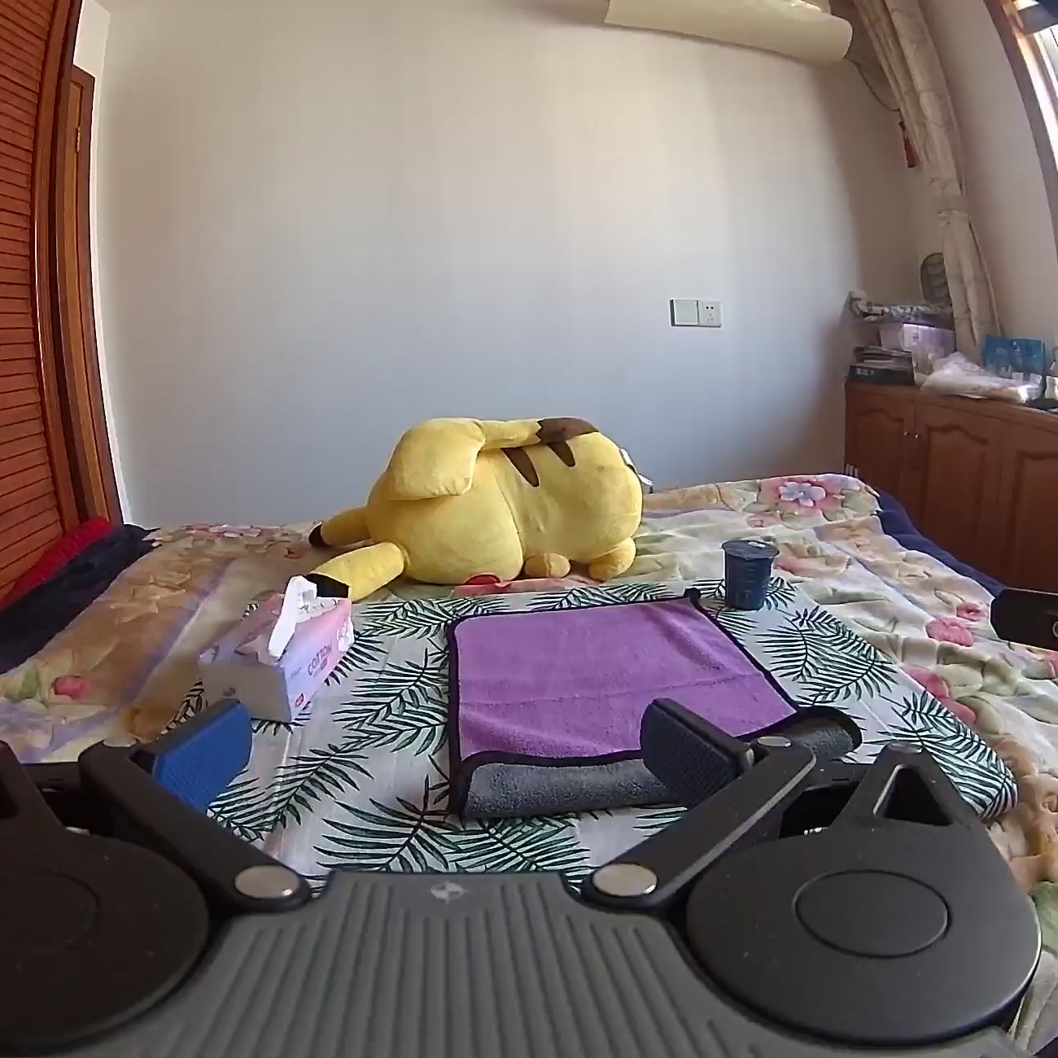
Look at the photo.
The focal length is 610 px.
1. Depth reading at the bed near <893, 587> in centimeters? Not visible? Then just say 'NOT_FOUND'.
64.8 cm.
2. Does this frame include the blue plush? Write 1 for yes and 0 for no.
0
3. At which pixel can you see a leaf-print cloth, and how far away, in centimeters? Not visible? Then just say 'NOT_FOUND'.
<364, 725>, 45.3 cm
